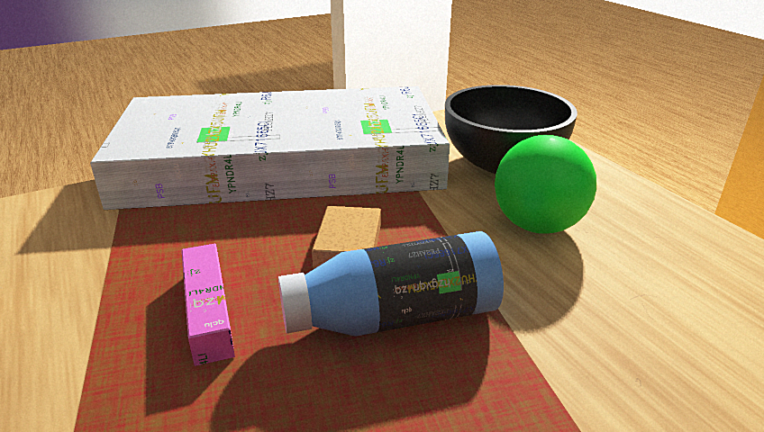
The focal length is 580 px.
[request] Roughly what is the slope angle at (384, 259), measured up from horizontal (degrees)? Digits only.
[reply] 11
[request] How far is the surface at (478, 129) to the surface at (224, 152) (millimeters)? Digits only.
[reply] 187
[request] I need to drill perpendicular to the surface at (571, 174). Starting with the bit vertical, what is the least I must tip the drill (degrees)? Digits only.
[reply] 50
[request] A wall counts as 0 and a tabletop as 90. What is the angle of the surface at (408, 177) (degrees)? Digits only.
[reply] 0
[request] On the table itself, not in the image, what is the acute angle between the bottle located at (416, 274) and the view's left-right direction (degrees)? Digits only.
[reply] 15
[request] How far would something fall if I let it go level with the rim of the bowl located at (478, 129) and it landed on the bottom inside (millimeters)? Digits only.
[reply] 43
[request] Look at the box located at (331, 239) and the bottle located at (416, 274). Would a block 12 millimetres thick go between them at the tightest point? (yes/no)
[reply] Yes
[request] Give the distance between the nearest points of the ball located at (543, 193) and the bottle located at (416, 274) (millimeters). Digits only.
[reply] 52
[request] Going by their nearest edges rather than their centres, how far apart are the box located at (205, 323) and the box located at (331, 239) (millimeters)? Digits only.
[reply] 56
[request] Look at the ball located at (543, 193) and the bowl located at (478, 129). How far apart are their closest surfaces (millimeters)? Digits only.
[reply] 14
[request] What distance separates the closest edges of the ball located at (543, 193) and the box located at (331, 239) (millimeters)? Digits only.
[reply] 79
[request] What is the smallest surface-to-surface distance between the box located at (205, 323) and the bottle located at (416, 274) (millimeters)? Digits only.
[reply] 27
